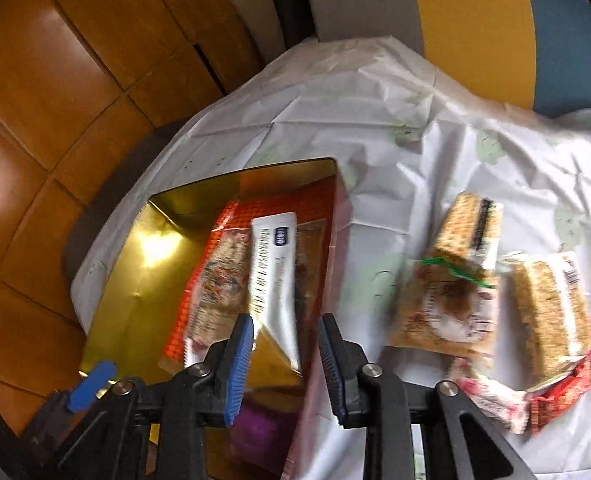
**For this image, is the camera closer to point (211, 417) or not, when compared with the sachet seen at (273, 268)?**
yes

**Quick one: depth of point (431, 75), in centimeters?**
approximately 50.4 cm

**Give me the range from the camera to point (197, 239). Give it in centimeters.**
approximately 32.0 cm

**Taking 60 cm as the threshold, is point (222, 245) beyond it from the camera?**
no

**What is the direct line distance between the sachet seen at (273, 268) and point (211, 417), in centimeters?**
approximately 15.4 cm

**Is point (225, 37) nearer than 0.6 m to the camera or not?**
no

